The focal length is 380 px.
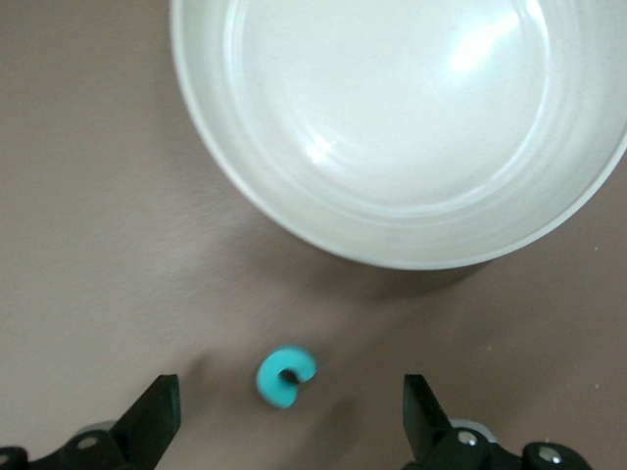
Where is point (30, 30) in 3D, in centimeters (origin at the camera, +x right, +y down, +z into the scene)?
(-12.8, -9.4, 16.9)

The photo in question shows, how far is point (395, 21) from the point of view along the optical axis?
17.8cm

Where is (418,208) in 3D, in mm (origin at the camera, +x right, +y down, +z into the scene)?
(48, -15, 180)

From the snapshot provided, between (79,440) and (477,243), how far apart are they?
0.16m

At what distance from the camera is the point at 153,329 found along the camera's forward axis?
171 mm

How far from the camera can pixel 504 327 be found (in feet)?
0.60

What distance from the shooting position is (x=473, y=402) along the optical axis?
180 millimetres

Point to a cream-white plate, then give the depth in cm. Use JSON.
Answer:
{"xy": [392, 236], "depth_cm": 17.1}

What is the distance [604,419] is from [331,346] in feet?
0.45

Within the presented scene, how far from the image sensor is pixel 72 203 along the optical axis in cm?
16.9

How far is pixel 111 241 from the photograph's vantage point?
0.559ft

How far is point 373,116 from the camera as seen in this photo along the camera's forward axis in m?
0.18

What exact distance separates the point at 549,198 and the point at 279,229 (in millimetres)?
126

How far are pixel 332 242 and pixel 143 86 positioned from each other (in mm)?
112

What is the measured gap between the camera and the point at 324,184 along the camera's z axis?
173 millimetres
